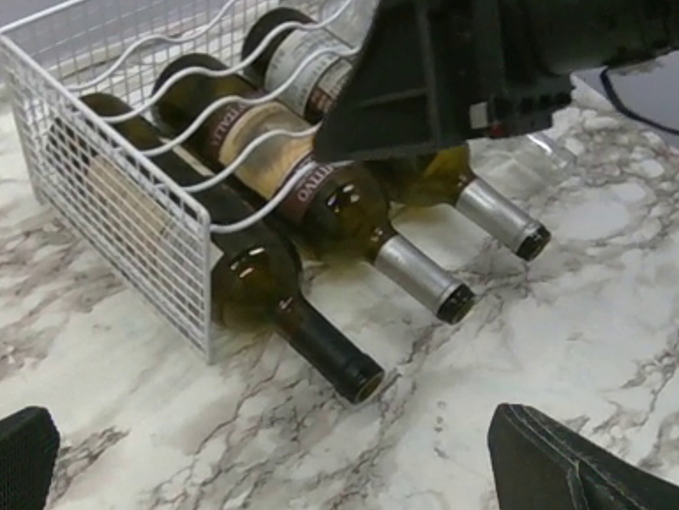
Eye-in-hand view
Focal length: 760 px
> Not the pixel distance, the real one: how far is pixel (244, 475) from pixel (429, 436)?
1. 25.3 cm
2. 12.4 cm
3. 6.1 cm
2. 12.4 cm
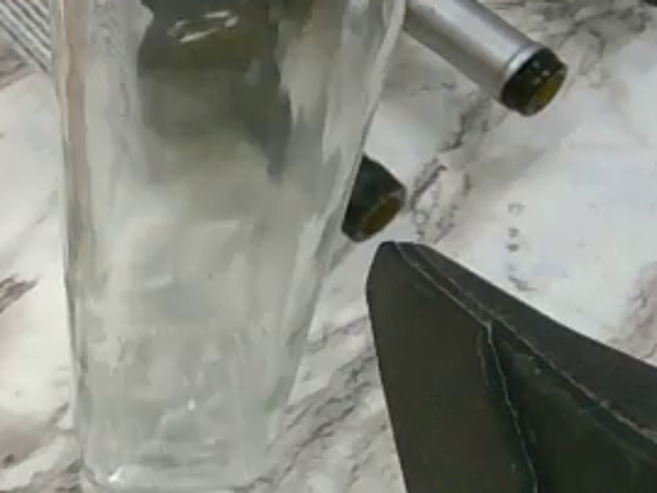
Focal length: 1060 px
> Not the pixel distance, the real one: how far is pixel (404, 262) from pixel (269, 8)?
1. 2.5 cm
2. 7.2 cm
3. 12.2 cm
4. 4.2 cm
4. 4.2 cm
